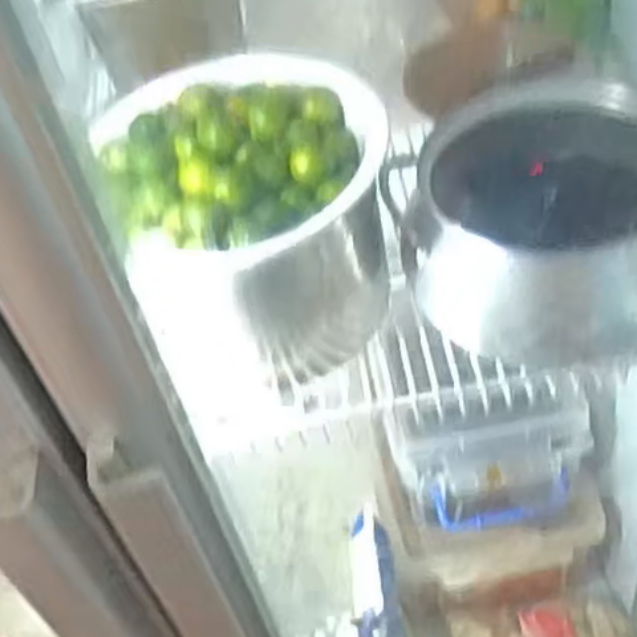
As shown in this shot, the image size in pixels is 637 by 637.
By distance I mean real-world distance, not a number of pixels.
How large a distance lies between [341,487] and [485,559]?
0.331 m

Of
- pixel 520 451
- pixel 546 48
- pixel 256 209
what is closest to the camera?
pixel 256 209

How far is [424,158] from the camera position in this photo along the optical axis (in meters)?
0.615

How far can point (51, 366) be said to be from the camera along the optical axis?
0.387 metres

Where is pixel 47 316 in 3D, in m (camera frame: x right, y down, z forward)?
(-0.106, 0.000, 0.372)

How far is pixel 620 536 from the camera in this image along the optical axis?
1043 mm

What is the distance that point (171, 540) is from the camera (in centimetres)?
43.5

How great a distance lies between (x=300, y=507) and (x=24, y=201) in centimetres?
100.9

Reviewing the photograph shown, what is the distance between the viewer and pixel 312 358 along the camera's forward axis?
631 mm

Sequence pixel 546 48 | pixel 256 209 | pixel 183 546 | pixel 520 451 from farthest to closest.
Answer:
pixel 520 451
pixel 546 48
pixel 256 209
pixel 183 546

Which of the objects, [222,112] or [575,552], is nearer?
[222,112]

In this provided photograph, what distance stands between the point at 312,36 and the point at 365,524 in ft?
1.738

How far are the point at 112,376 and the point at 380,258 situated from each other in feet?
0.891

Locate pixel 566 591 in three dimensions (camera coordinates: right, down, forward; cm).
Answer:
(30.5, 33.6, 109.3)

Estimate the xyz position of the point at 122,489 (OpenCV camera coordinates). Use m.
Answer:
(-0.084, 0.074, 0.401)

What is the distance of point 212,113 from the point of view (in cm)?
60.8

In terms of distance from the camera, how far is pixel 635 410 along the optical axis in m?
0.989

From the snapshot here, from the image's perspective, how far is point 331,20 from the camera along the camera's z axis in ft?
2.597

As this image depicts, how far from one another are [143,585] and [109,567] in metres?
0.020

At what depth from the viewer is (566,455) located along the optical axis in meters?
0.979

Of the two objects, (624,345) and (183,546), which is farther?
(624,345)

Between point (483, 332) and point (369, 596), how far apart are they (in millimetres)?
472
